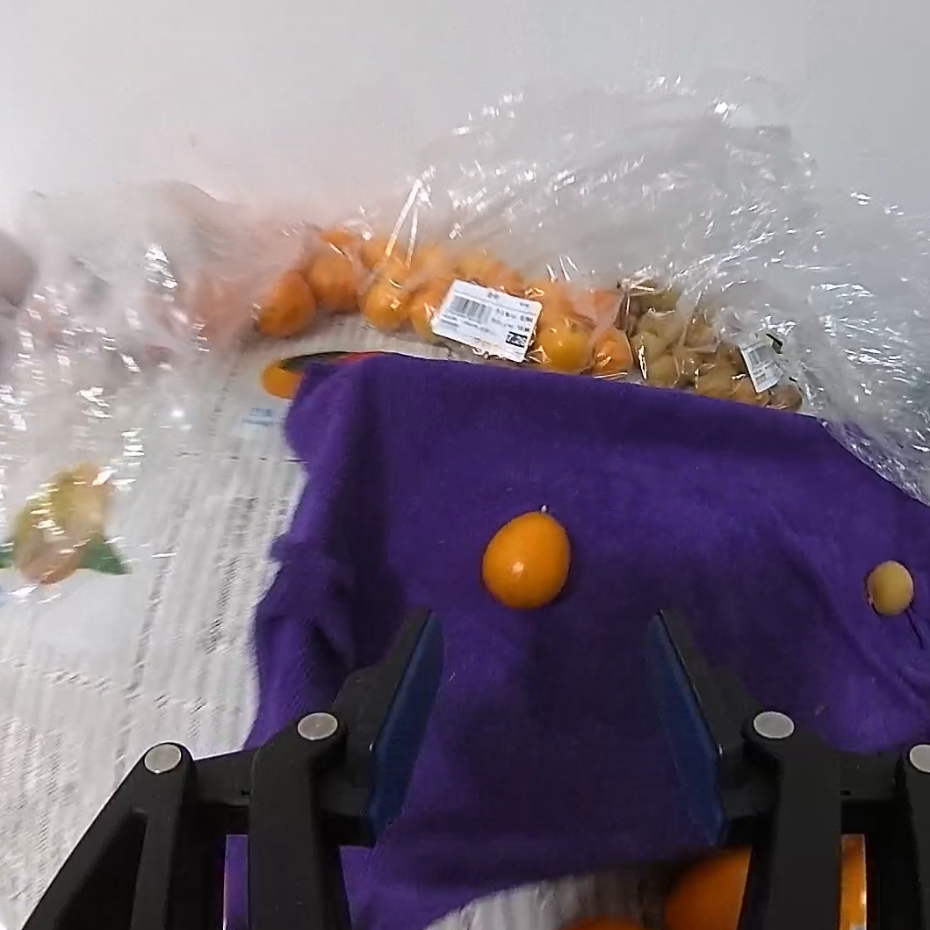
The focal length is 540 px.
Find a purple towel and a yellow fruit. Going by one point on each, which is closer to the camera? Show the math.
Purple towel: pixel (731, 515), depth ~ 27.1 cm
Yellow fruit: pixel (526, 563), depth ~ 19.4 cm
Depths: 19.4 < 27.1
Closer to the camera: yellow fruit
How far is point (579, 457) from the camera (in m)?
0.27
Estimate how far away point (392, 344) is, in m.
0.31
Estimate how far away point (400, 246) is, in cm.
30.1
